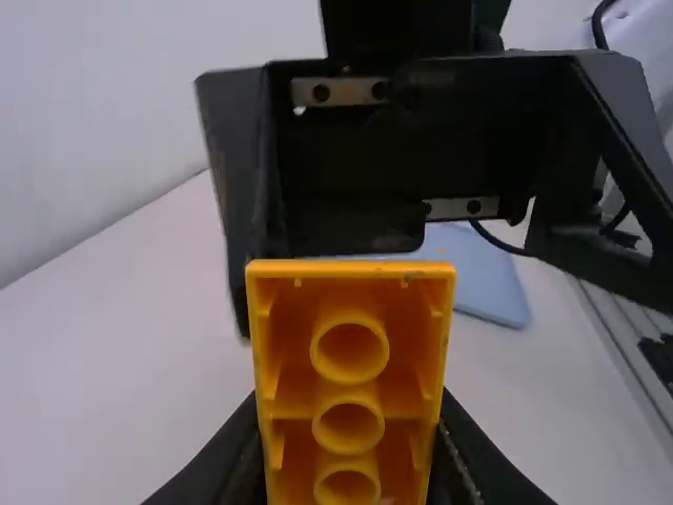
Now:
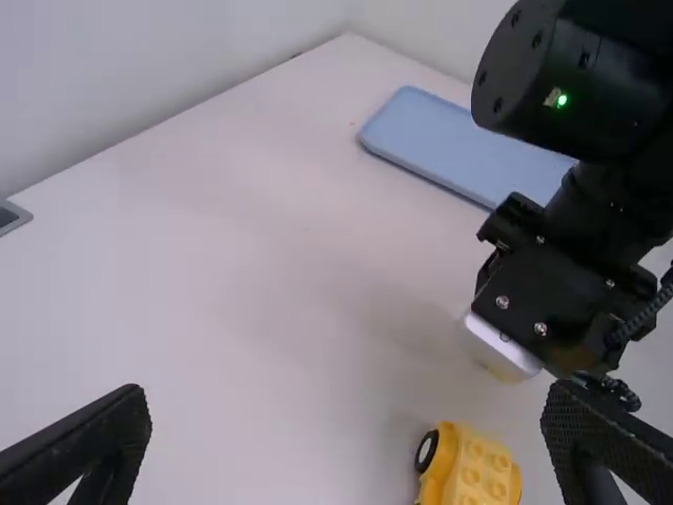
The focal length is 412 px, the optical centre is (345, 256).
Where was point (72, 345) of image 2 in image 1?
out of view
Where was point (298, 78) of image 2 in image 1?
[194, 198]
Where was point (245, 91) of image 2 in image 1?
[138, 219]
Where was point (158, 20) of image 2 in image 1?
[27, 172]
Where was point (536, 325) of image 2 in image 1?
moved
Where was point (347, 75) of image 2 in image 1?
hidden
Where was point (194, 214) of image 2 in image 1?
[75, 363]
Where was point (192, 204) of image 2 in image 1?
[74, 352]
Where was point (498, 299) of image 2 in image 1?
moved
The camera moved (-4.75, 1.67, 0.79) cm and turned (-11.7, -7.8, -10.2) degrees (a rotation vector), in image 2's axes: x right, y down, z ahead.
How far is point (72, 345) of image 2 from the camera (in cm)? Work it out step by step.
Same point in image 1: out of view, so can't triangulate
Estimated depth ≈ 25.8 cm
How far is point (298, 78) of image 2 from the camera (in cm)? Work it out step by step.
Same point in image 1: (194, 198)
Lens distortion: small
Without the rotation = (194, 198) rotated by (11.7, 7.8, 10.2) degrees = (268, 91)
Shift in x = 268 - 298 = -30 px
Pixels from centre = 268 - 345 = -77 px
Depth = (focal length · move right - pixels from centre · move ahead) / shift = (412 · (-4.75) - (-77) · 0.79) / (-30) = (-1957 - (-60.83)) / (-30) = -1896.17 / (-30) = 63.2 cm
